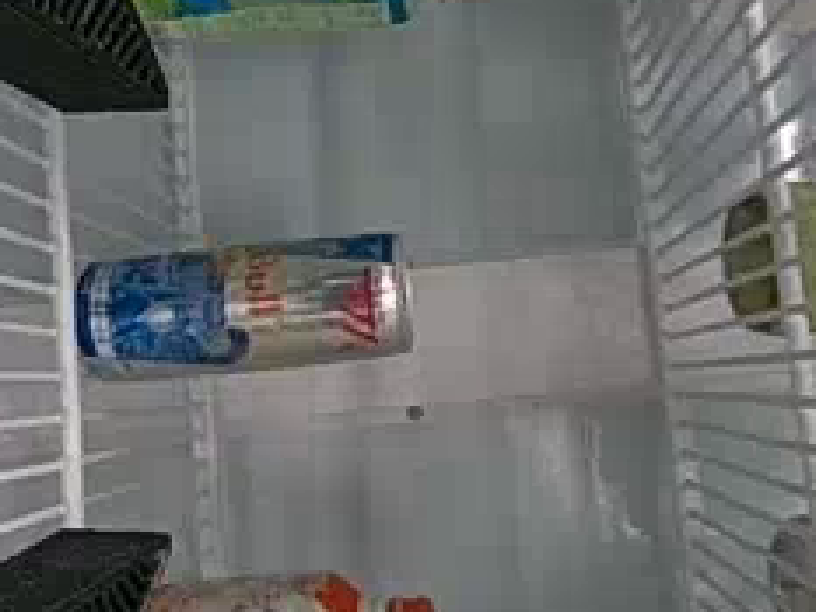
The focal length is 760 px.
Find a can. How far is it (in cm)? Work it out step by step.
Position in the image: (278, 306)
Opposite edges: (80, 322), (408, 295)
Size in pixels = √((408 − 80)² + (322 − 295)²) = 329 px
Actual size ≈ 13.1 cm
Depth = focal length × actual size ÷ size in pixels = 760 × 13.1 ÷ 329 = 30.3 cm
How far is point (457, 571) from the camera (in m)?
0.46
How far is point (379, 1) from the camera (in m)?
0.33
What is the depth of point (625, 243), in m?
0.47
